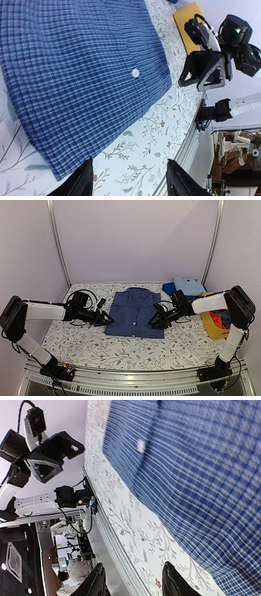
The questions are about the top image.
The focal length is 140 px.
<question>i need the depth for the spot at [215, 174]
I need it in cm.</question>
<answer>I'd estimate 288.8 centimeters.</answer>
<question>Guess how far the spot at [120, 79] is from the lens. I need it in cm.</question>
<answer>The depth is 18.3 centimeters.</answer>
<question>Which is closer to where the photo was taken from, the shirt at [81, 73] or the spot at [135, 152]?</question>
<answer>Looks like the shirt at [81, 73].</answer>
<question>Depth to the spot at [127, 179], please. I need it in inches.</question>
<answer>The spot at [127, 179] sits about 8.4 inches away.</answer>
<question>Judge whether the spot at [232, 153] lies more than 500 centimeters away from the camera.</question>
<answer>No.</answer>
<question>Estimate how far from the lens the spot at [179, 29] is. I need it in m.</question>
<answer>It's 0.518 meters away.</answer>
